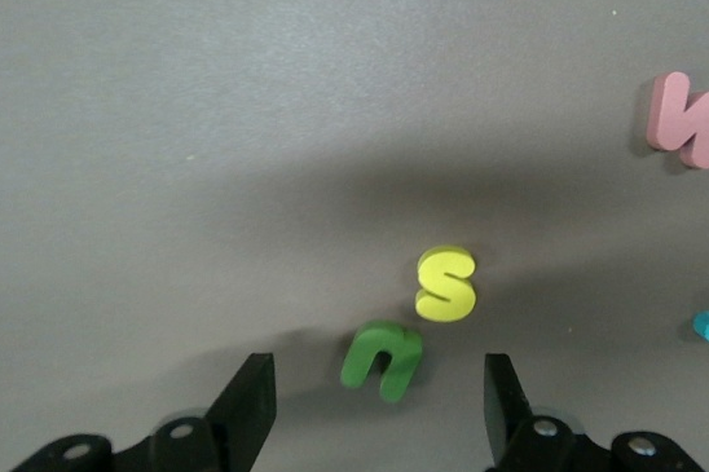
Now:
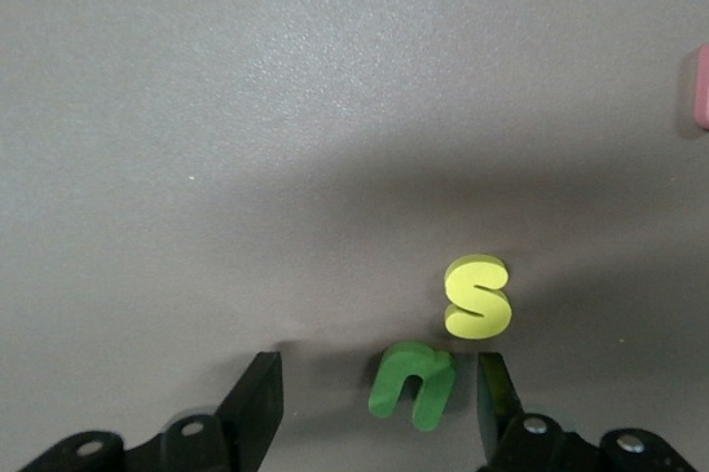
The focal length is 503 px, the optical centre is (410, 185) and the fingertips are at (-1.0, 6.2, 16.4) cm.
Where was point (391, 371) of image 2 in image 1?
[363, 347]
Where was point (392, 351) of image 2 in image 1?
[365, 328]
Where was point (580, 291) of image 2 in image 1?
[537, 284]
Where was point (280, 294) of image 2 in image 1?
[265, 271]
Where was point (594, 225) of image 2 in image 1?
[553, 226]
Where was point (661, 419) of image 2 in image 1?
[600, 402]
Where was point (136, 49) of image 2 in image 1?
[146, 34]
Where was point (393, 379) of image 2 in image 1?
[365, 354]
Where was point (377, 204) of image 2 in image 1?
[361, 195]
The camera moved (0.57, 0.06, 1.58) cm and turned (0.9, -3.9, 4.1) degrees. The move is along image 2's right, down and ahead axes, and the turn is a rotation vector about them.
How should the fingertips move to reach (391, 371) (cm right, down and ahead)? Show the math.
Same point in image 1: (363, 347)
Lens distortion: small
Corrected for the turn = (363, 347) rotated by (-0.9, 3.9, -4.1) degrees = (409, 357)
Shift in x = 409 - 391 = 18 px
Pixels from centre = 409 - 410 = -1 px
Depth = (focal length * move right - pixels from centre * move ahead) / shift = (503 * 0.57 - (-1) * 1.58) / 18 = (286.71 - (-1.58)) / 18 = 288.29 / 18 = 16.0 cm
Right of the camera = (x - centre x) * depth / focal length = (391 - 410) * 16.0 / 503 = -0.6 cm
Down from the camera = (y - centre y) * depth / focal length = (371 - 185) * 16.0 / 503 = 5.9 cm
From the fingertips = (right, down, depth) - fingertips = (-0.6, 5.9, 16.0) - (-1.0, 6.2, 16.4) = (0.4, -0.3, -0.4) cm
Between the fingers? yes
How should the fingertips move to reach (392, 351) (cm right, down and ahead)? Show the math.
Same point in image 1: (365, 328)
Lens distortion: small
Corrected for the turn = (365, 328) rotated by (-0.9, 3.9, -4.1) degrees = (410, 338)
Shift in x = 410 - 392 = 18 px
Pixels from centre = 410 - 410 = 0 px
Depth = (focal length * move right - pixels from centre * move ahead) / shift = (503 * 0.57 - 0 * 1.58) / 18 = (286.71 - 0) / 18 = 286.71 / 18 = 15.9 cm
Right of the camera = (x - centre x) * depth / focal length = (392 - 410) * 15.9 / 503 = -0.6 cm
Down from the camera = (y - centre y) * depth / focal length = (351 - 185) * 15.9 / 503 = 5.2 cm
From the fingertips = (right, down, depth) - fingertips = (-0.6, 5.2, 15.9) - (-1.0, 6.2, 16.4) = (0.4, -1.0, -0.5) cm
Between the fingers? yes
